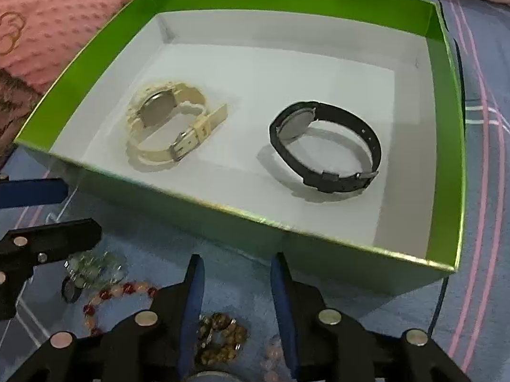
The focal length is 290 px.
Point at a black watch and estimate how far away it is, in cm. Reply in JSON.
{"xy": [297, 116], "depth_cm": 18.1}
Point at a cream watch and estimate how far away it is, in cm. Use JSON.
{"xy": [155, 103], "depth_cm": 21.3}
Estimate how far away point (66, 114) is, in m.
0.21
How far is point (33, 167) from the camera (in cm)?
26.0
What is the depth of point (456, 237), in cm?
9.0
